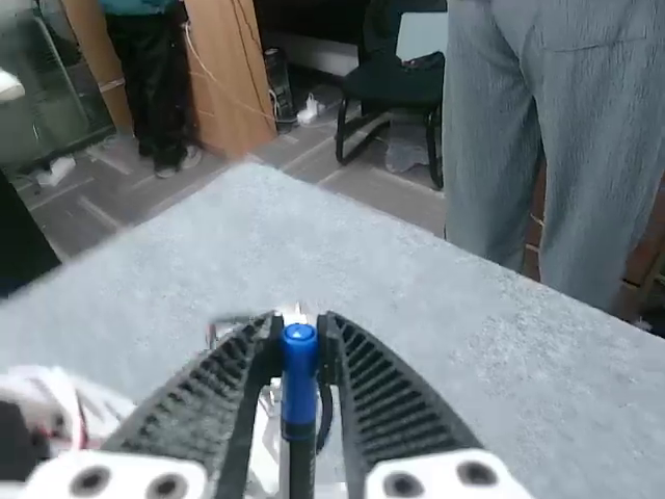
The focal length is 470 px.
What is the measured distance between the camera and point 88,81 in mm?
2347

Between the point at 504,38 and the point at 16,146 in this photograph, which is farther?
the point at 16,146

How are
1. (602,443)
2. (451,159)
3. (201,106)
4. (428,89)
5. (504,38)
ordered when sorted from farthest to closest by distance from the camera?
(201,106) → (428,89) → (451,159) → (504,38) → (602,443)

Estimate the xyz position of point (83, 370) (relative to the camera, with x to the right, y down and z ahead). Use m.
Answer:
(-0.250, 0.131, 0.491)

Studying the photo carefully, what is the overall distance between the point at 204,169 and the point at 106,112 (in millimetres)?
758

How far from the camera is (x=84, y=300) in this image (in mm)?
565

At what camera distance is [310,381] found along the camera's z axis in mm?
129

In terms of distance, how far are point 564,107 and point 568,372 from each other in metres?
0.380

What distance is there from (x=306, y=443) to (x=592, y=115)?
649mm

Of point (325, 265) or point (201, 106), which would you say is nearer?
point (325, 265)

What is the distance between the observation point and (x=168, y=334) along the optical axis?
0.516m

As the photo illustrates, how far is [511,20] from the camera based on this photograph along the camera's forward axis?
62.4 cm

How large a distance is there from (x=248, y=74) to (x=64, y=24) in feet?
3.003

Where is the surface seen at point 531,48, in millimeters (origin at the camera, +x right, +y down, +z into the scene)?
(270, -256, 622)

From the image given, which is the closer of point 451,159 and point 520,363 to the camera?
point 520,363

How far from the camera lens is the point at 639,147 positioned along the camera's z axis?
24.55 inches

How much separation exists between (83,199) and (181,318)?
182.7cm

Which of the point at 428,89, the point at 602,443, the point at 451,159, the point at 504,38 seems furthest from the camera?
the point at 428,89

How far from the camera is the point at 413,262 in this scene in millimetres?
553

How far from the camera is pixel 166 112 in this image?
2057 mm

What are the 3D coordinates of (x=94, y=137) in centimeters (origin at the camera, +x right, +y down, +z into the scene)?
(-122.2, -56.1, 250.6)

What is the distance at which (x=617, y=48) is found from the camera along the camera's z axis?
56.5cm

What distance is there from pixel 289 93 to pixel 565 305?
1.978 meters
